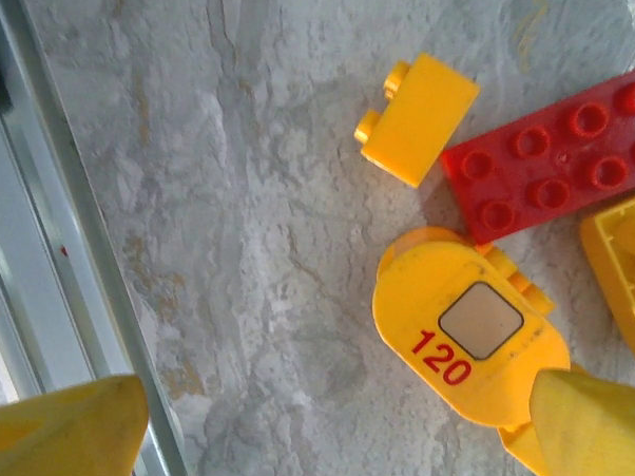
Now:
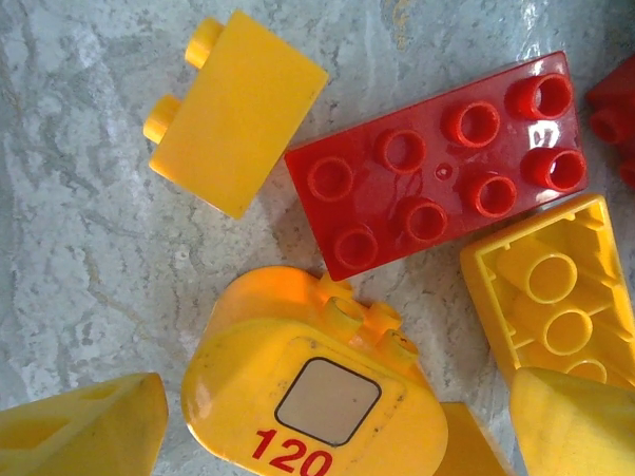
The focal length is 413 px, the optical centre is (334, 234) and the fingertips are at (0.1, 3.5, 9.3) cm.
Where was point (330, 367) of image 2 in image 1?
[490, 292]
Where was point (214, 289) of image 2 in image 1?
[378, 258]
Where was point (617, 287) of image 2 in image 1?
out of view
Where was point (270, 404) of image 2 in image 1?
[437, 311]
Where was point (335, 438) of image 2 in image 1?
[478, 353]
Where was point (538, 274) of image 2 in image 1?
out of view
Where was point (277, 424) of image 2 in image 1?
[438, 329]
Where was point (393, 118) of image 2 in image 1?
[523, 120]
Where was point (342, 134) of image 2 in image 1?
[485, 134]
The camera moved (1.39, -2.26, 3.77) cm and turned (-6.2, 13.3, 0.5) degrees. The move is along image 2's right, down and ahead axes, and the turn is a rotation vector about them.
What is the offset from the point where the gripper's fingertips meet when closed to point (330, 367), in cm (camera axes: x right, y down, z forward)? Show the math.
Same point in image 1: (490, 292)
Lens distortion: small
Without the rotation = (490, 292) rotated by (6.2, -13.3, -0.5) degrees = (387, 244)
Shift in y = 244 - 367 = -123 px
Pixels from centre = 244 - 234 = 10 px
Depth = (focal length * move down - pixels from centre * move ahead) / shift = (413 * (-2.26) - 10 * 3.77) / (-123) = (-933.38 - 37.7) / (-123) = -971.08 / (-123) = 7.9 cm
Right of the camera = (x - centre x) * depth / focal length = (330 - 334) * 7.9 / 413 = -0.1 cm
Down from the camera = (y - centre y) * depth / focal length = (367 - 234) * 7.9 / 413 = 2.5 cm
From the fingertips = (right, down, depth) - fingertips = (-0.1, 2.5, 7.9) - (0.1, 3.5, 9.3) = (-0.2, -1.0, -1.4) cm
Is that point where the fingertips would close? maybe
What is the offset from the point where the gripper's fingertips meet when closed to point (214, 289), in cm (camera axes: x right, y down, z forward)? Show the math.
Same point in image 1: (378, 258)
Lens distortion: small
Without the rotation = (378, 258) rotated by (6.2, -13.3, -0.5) degrees = (282, 213)
Shift in y = 213 - 289 = -76 px
Pixels from centre = 213 - 234 = -21 px
Depth = (focal length * move down - pixels from centre * move ahead) / shift = (413 * (-2.26) - (-21) * 3.77) / (-76) = (-933.38 - (-79.17)) / (-76) = -854.21 / (-76) = 11.2 cm
Right of the camera = (x - centre x) * depth / focal length = (214 - 334) * 11.2 / 413 = -3.3 cm
Down from the camera = (y - centre y) * depth / focal length = (289 - 234) * 11.2 / 413 = 1.5 cm
From the fingertips = (right, down, depth) - fingertips = (-3.3, 1.5, 11.2) - (0.1, 3.5, 9.3) = (-3.4, -2.0, 1.9) cm
Is that point where the fingertips would close? no
